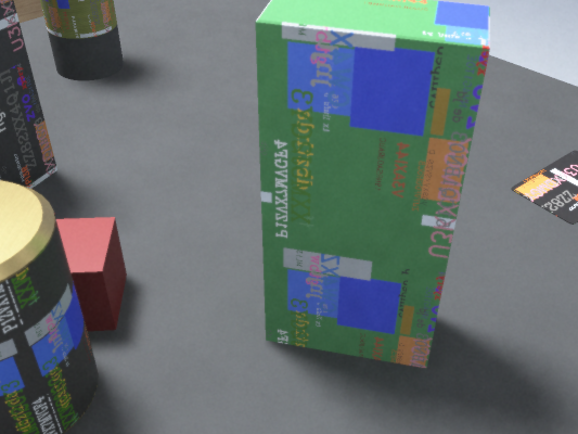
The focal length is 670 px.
(1) Can you measure the point at [47, 112] to the box seen at [363, 164] in m?
Solution: 0.371
(2) Can you measure the point at [51, 379] to the card seen at [573, 186] in m?
Solution: 0.377
(3) Can you measure the point at [299, 321] to the point at [94, 307] in m?
Solution: 0.111
(4) Can you measure the point at [450, 239] to the point at [389, 246] in m?
Solution: 0.029
